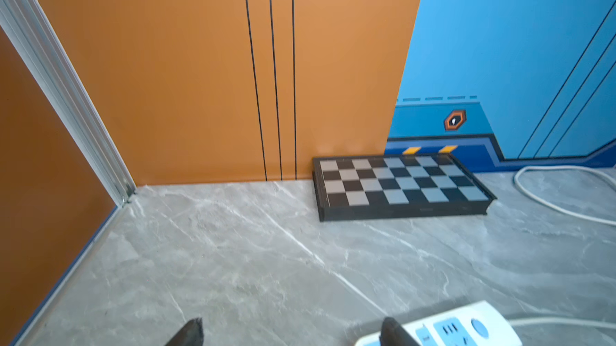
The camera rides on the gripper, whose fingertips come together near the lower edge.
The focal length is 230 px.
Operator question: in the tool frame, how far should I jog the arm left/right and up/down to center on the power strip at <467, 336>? right 19.8 centimeters and down 16.2 centimeters
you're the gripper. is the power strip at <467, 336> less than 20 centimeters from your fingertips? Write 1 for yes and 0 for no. 0
